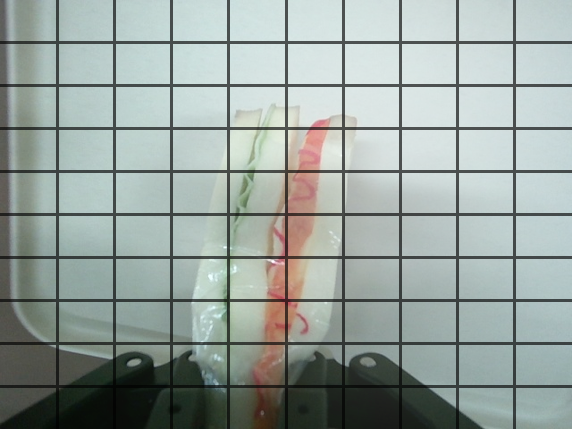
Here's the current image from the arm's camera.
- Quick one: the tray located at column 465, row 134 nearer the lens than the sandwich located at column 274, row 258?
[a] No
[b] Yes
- a
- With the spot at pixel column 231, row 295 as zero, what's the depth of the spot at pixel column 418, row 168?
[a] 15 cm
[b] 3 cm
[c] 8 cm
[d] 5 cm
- c
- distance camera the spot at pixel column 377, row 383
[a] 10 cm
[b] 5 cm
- a
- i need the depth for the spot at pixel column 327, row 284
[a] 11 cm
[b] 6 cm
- a
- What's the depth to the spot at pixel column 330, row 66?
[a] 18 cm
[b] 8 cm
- a
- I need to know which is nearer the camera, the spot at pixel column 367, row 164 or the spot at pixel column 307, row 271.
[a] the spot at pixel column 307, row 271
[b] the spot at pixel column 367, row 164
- a
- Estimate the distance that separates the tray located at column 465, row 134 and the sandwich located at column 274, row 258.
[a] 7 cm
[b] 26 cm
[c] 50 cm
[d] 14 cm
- d
